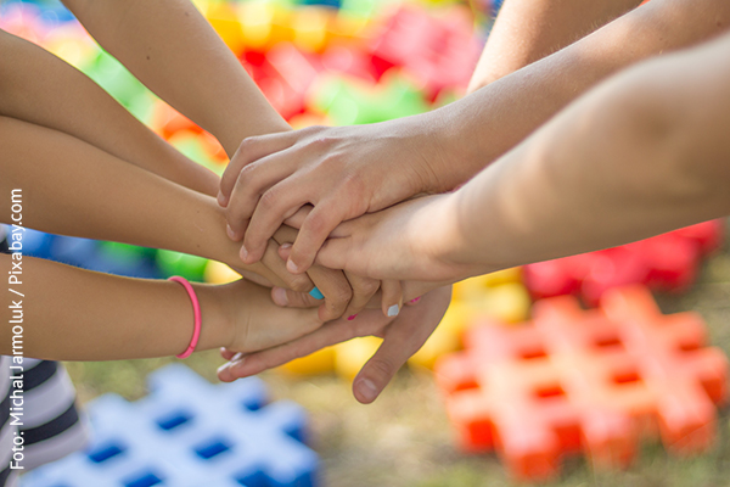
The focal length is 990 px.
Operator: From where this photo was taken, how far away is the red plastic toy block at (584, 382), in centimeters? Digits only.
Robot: 86.2
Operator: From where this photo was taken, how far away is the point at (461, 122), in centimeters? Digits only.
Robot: 59.5
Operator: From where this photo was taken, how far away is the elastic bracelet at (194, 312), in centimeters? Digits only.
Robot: 62.5
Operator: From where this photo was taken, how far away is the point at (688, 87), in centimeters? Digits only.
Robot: 39.6
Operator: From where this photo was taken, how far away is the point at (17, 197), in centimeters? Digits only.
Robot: 58.3
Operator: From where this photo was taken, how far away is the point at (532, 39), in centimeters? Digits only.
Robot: 65.6
